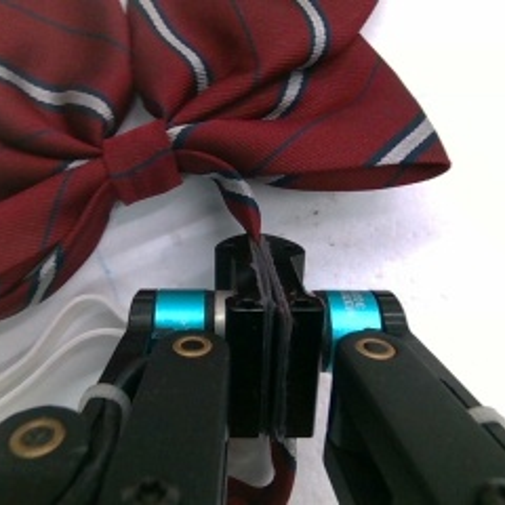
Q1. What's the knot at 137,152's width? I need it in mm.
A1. 16 millimeters

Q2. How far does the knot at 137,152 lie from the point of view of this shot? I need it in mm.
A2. 108 millimeters

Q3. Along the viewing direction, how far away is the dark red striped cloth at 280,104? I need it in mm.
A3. 114 millimeters

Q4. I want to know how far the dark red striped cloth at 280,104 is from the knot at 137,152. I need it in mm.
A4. 38 millimeters

